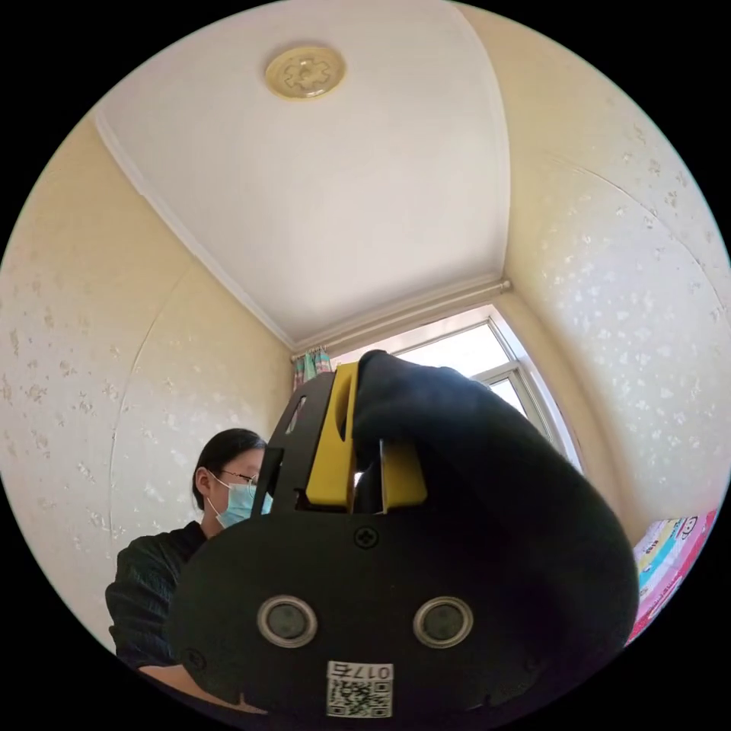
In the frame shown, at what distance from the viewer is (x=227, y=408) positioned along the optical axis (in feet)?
3.459

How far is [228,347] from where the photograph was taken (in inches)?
46.96

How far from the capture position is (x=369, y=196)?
1.046 meters

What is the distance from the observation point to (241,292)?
4.540ft

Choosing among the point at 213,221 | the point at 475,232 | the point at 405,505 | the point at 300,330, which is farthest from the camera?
the point at 300,330

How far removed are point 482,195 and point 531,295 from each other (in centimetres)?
90.3

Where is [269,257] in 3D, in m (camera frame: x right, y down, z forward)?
(-0.656, -0.776, 1.238)

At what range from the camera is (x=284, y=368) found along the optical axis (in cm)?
177.6

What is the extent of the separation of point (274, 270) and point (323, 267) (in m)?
0.354

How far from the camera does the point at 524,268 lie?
1353 millimetres

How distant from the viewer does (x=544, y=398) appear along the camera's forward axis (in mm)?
1246

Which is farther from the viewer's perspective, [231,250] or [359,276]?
[359,276]

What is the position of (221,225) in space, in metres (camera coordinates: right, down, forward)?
(-0.884, -0.903, 0.938)

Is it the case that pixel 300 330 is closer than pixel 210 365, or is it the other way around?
pixel 210 365

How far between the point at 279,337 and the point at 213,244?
0.976m

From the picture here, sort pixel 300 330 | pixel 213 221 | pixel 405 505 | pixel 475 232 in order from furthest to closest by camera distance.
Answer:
pixel 300 330 > pixel 475 232 > pixel 213 221 > pixel 405 505

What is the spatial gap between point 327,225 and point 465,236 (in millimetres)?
1068

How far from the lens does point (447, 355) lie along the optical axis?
1.818m

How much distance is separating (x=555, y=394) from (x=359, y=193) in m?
1.861

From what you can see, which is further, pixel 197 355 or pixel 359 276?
pixel 359 276

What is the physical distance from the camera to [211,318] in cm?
110.1

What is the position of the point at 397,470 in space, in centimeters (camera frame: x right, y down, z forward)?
(1.1, 3.3, 6.6)

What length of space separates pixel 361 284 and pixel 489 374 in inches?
50.14
